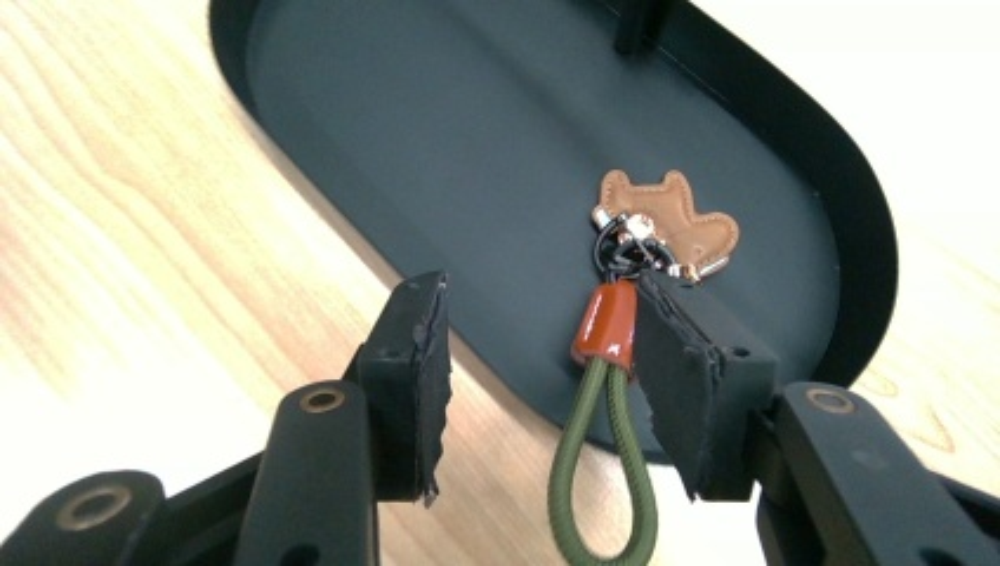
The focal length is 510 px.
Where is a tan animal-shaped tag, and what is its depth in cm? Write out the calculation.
Location: (699, 237)
Edges: (607, 176), (729, 253)
Size in pixels = sqrt((729 - 607)**2 + (253 - 176)**2) = 144 px
Actual size ~ 5.7 cm
Distance from the camera = focal length * actual size / size in pixels = 510 * 5.7 / 144 = 20.2 cm
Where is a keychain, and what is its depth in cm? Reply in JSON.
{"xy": [656, 237], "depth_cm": 20.3}
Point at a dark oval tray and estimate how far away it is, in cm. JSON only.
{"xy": [456, 112], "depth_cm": 22.4}
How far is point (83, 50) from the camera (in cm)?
24.0
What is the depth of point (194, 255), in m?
0.213
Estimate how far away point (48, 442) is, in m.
0.197
